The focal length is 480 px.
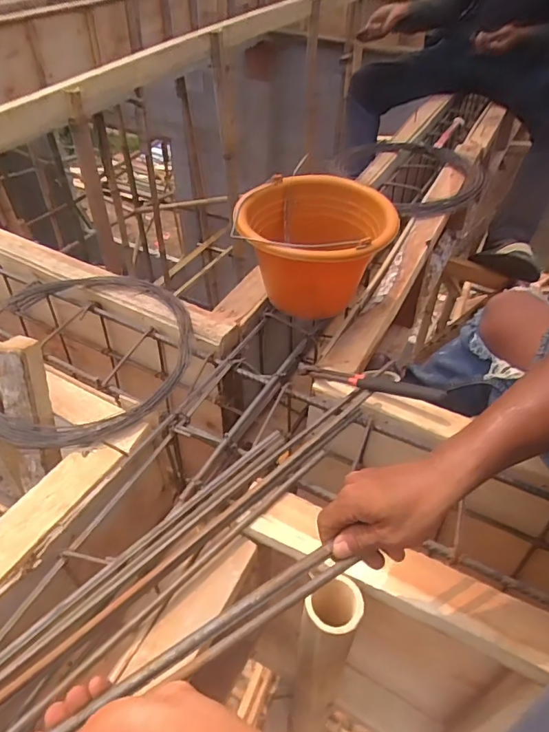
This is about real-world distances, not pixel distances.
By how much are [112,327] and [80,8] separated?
6.081 feet

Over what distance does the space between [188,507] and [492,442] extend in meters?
0.35

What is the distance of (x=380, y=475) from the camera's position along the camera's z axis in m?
0.40

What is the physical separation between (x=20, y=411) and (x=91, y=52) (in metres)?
2.46

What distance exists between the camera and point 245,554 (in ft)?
1.78

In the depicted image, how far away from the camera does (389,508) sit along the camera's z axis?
36.8 centimetres

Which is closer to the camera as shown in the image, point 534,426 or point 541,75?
point 534,426

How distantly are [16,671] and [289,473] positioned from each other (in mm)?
338

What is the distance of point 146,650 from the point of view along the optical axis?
1.578 feet

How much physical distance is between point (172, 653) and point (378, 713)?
68.0 centimetres

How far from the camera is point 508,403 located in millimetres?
377

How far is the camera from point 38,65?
2.10 m

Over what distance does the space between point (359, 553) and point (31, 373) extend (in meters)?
0.46

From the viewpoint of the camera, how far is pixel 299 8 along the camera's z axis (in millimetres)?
2253

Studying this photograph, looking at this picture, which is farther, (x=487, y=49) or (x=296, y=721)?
(x=487, y=49)

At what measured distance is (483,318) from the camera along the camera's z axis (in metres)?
0.64

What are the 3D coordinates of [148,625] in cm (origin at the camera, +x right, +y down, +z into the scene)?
(-13.0, 26.8, 49.3)

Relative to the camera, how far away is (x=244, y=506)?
0.57 m

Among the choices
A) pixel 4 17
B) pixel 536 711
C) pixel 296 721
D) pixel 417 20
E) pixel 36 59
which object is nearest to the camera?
pixel 536 711

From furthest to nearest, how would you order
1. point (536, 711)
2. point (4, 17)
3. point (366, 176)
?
point (4, 17) → point (366, 176) → point (536, 711)

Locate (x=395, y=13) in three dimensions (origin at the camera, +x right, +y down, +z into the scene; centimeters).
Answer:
(34.3, -99.7, 135.0)

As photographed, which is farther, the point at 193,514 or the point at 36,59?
the point at 36,59

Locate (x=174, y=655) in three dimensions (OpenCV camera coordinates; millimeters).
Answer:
(-75, 217, 357)
